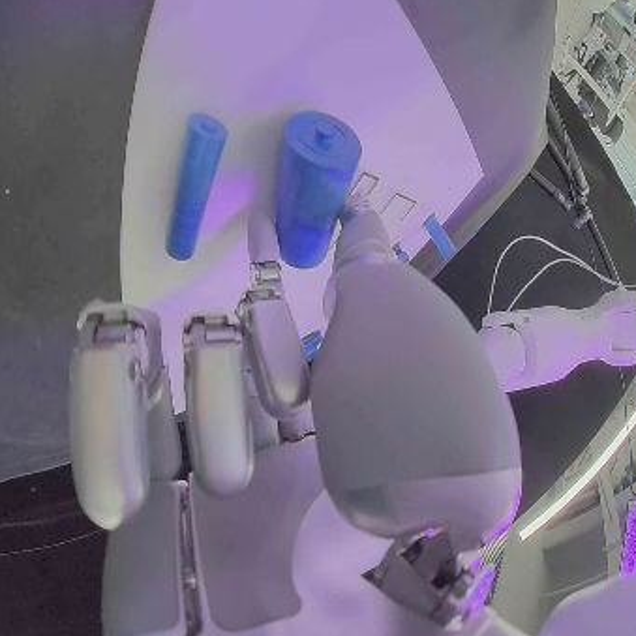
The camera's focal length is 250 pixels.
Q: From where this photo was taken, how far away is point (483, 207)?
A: approximately 0.445 meters
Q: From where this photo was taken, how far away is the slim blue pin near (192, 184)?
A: approximately 0.077 meters
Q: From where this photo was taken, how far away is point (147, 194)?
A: approximately 0.082 meters
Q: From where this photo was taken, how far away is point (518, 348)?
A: approximately 0.332 meters
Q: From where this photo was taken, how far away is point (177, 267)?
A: approximately 0.122 meters
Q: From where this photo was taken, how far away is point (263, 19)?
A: approximately 0.057 meters
